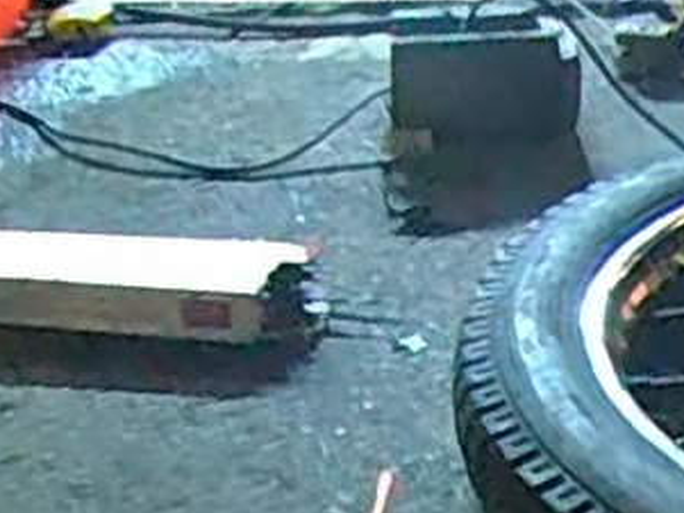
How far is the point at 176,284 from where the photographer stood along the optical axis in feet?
3.040

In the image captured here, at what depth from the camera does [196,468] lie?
2.614 ft

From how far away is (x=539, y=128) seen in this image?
1181 mm

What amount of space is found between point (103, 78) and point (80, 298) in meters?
0.549

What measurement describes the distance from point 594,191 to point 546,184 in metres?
0.292

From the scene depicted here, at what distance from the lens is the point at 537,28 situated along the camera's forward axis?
1191mm

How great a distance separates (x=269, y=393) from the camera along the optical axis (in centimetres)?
85.6

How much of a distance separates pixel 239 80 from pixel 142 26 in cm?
22.9

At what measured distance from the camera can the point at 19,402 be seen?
878mm

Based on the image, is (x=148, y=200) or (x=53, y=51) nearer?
(x=148, y=200)

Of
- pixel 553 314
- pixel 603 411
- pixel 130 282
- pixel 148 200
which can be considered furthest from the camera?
pixel 148 200

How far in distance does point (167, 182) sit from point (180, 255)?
232 mm

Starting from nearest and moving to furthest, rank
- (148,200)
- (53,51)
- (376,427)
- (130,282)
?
(376,427)
(130,282)
(148,200)
(53,51)

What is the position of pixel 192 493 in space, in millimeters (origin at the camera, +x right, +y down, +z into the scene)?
(-85, 135, 780)

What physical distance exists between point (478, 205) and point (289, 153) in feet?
0.572

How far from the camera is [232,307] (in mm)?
919

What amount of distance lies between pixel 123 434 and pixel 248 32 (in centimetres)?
75.7

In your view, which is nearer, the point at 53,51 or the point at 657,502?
the point at 657,502

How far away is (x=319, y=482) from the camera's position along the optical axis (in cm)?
77.9

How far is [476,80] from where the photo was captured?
1.175 meters

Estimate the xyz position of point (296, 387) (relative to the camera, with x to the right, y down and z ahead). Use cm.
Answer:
(-2.8, 8.1, 85.9)

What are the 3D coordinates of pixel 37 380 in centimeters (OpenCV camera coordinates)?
(-20.0, 8.1, 90.1)

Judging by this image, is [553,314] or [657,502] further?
[553,314]
